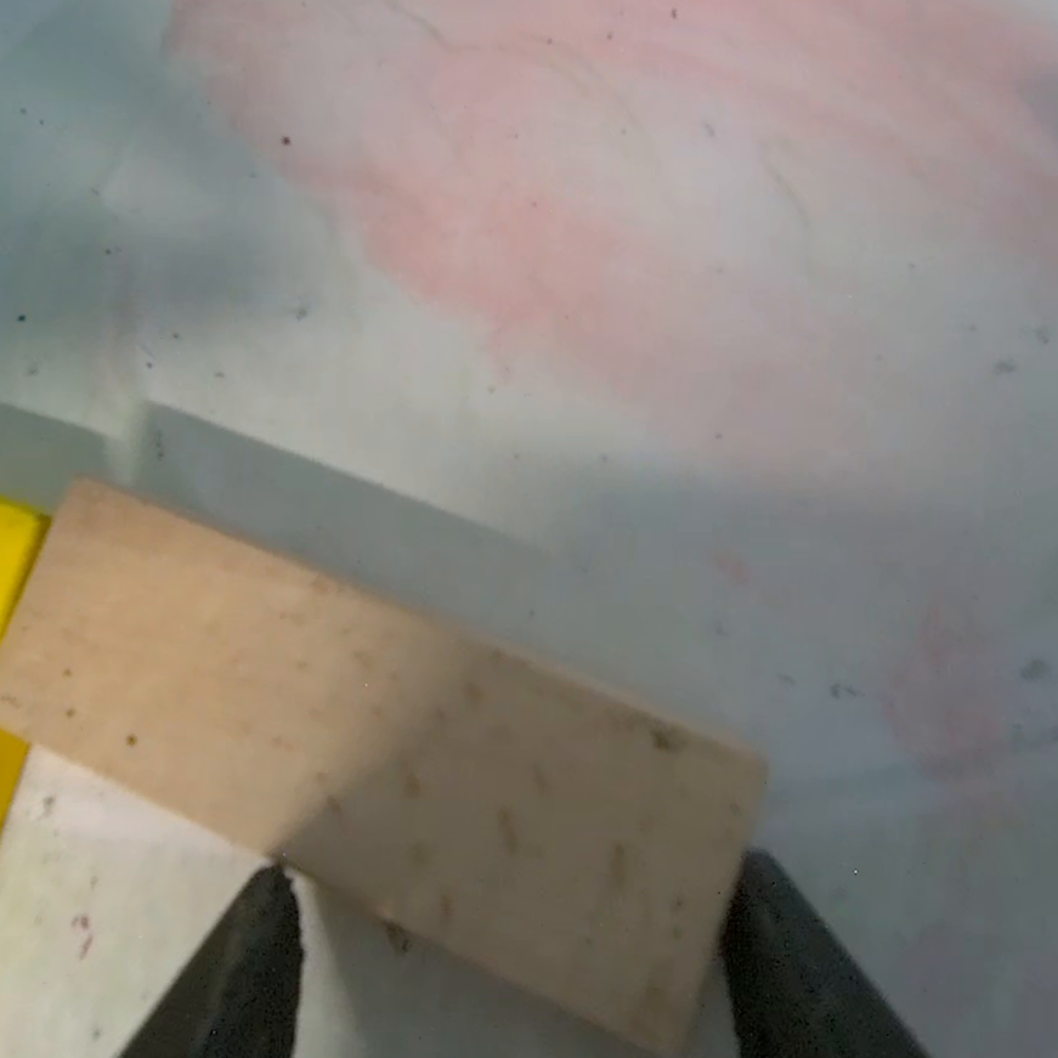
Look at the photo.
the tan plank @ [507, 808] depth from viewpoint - 0.089 m
